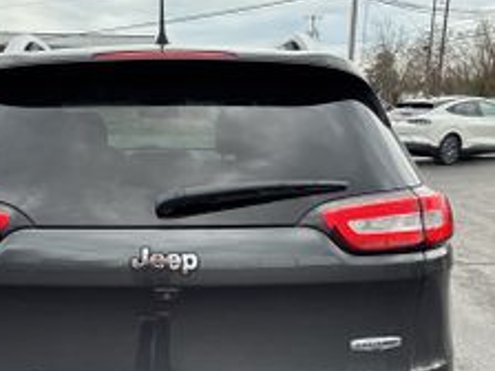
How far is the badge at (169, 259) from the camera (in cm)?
181.4
